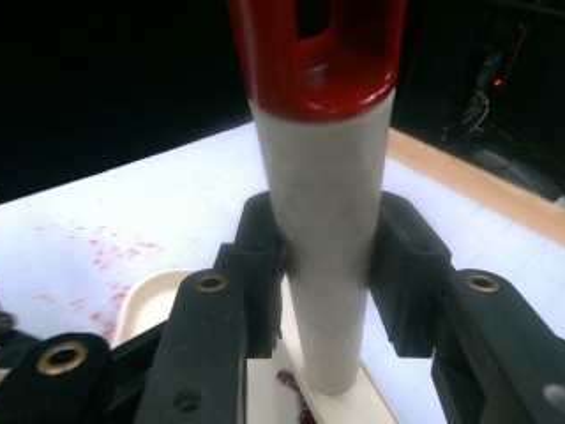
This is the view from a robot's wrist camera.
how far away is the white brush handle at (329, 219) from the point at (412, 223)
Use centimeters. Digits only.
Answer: 2.1
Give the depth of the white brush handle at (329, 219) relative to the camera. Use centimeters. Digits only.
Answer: 7.8
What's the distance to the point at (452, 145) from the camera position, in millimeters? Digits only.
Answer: 1653
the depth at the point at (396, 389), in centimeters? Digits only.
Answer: 22.5
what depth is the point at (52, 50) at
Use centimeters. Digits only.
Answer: 63.7
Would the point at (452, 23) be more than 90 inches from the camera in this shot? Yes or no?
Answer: No.
